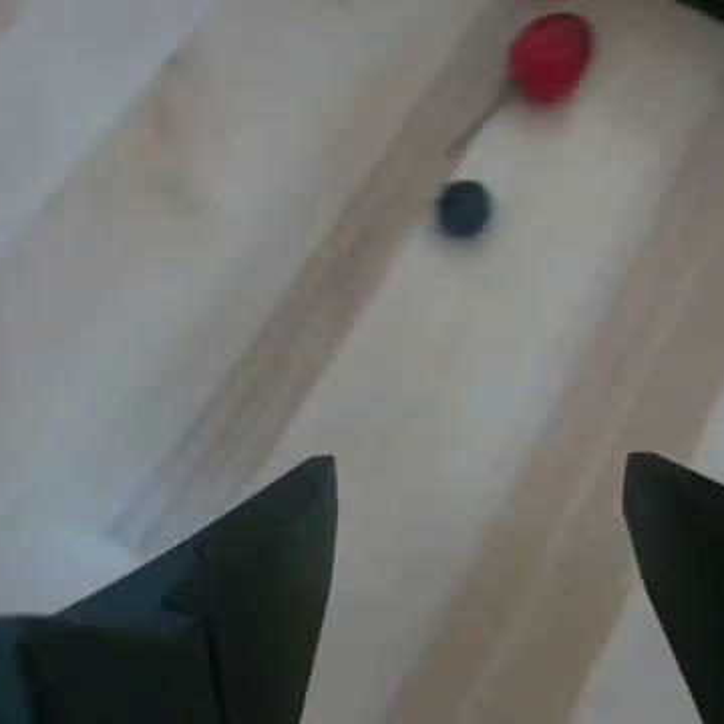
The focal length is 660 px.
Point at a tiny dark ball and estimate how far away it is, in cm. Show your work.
Pixel: (463, 208)
Endpoints: (463, 179), (463, 240)
Size in pixels = 240 − 179 = 61 px
Real size ≈ 1.6 cm
Distance from the camera = focal length × real size / size in pixels = 660 × 1.6 / 61 = 17.3 cm
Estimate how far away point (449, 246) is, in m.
0.173
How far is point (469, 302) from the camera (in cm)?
16.9
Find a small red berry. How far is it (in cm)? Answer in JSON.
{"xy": [552, 57], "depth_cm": 17.5}
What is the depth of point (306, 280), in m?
0.168
